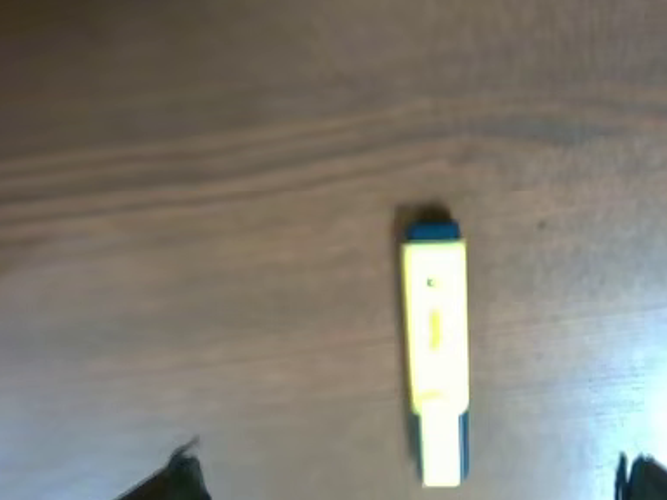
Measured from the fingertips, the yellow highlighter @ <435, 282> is 0.14m away.
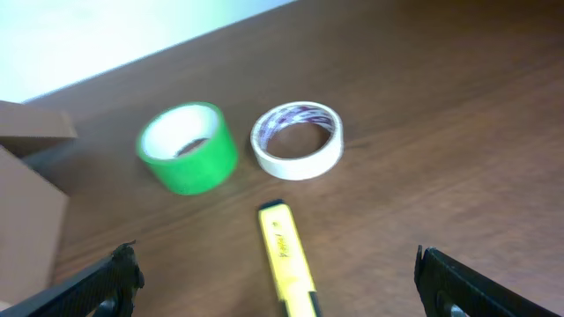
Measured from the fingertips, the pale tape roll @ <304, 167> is 0.17m away.
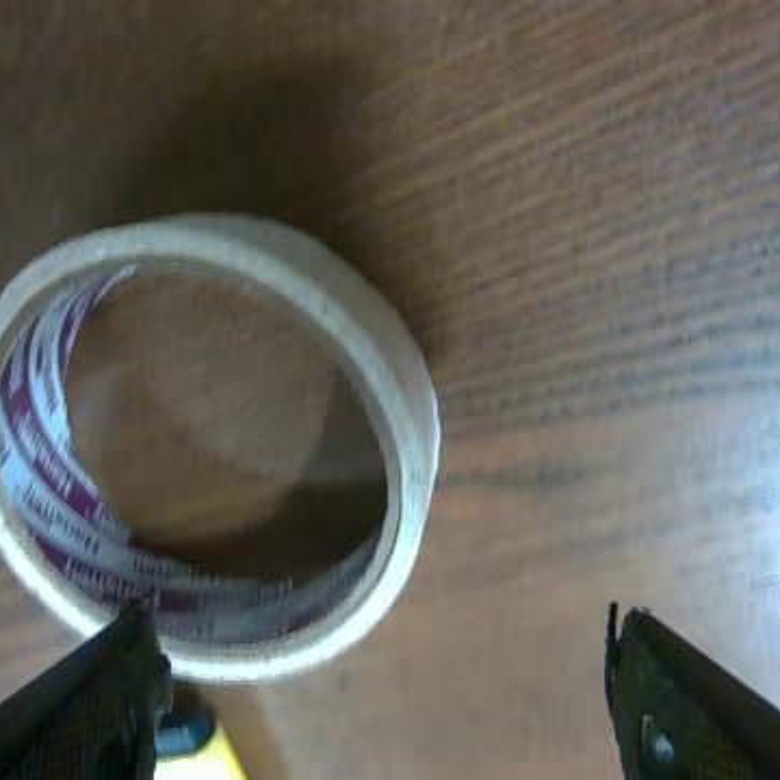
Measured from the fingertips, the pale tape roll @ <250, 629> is 0.06m away.
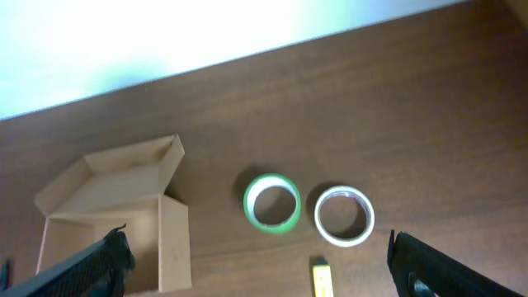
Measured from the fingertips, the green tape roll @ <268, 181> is 0.35m away.
